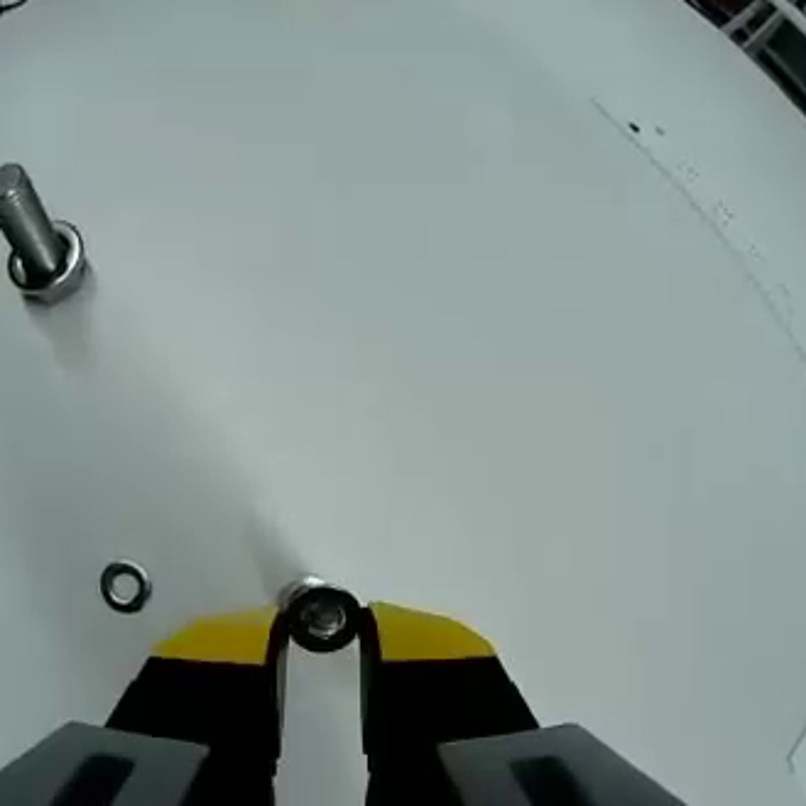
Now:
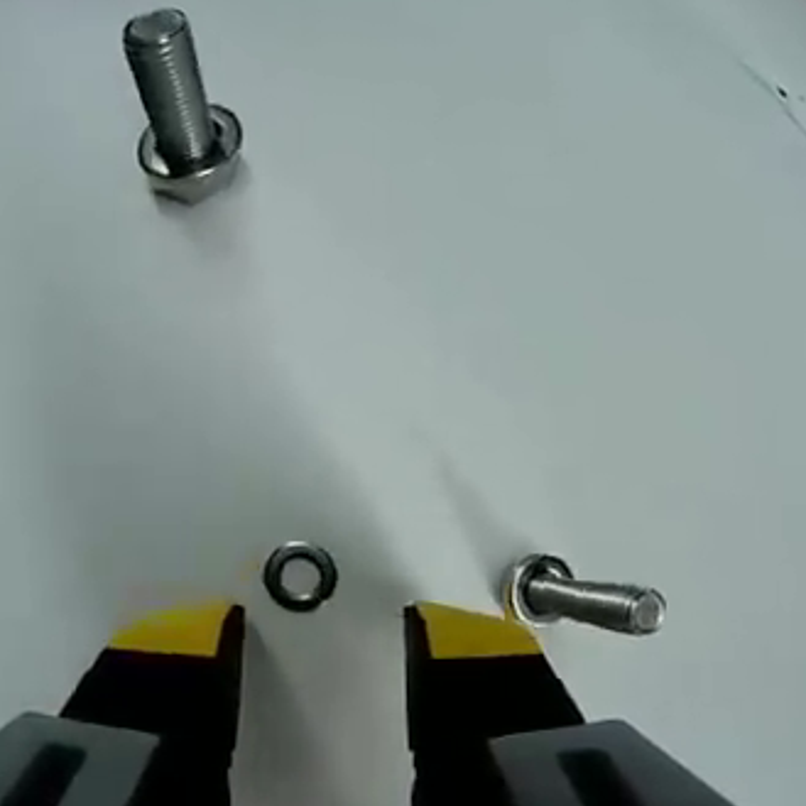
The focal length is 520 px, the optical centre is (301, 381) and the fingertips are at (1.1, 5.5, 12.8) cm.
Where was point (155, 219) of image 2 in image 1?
[26, 317]
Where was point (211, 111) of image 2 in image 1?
[60, 228]
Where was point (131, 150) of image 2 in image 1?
[3, 264]
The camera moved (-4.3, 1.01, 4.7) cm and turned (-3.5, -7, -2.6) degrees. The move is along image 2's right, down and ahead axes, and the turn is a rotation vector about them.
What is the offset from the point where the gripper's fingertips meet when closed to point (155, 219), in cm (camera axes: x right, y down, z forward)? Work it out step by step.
Same point in image 1: (26, 317)
Lens distortion: large, but it has little effect on this depth
Corrected for the turn = (26, 317) rotated by (3.5, 7, 2.6) degrees = (104, 278)
Parallax in y = 278 - 219 = 59 px
Pixels from centre = 278 - 381 = -103 px
Depth = (focal length * move down - pixels from centre * move ahead) / parallax = (520 * 1.01 - (-103) * 4.7) / 59 = (525.2 - (-484.1)) / 59 = 1009.3 / 59 = 17.1 cm
Right of the camera ≈ -5.1 cm
Down from the camera ≈ -5.7 cm
Offset = (right, down, depth) - fingertips = (-5.1, -5.7, 17.1) - (1.1, 5.5, 12.8) = (-6.2, -11.2, 4.3) cm
Between the fingers? no
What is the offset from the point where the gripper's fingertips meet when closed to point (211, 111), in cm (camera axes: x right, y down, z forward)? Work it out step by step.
Same point in image 1: (60, 228)
Lens distortion: too large to triangulate
Depth by eye ≈ 16.2 cm
Right of the camera ≈ -3.1 cm
Down from the camera ≈ -9.5 cm
Offset = (right, down, depth) - fingertips = (-3.1, -9.5, 16.2) - (1.1, 5.5, 12.8) = (-4.2, -15.0, 3.4) cm
Between the fingers? no
